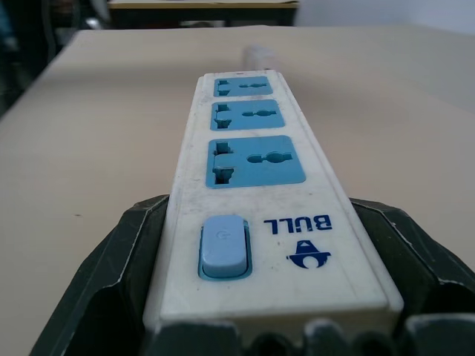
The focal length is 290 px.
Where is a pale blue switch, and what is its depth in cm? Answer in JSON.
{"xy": [223, 240], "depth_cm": 6.9}
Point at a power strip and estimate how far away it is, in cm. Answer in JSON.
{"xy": [266, 250], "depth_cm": 7.0}
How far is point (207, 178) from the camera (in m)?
0.094
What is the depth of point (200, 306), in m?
0.060
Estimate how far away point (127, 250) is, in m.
0.063
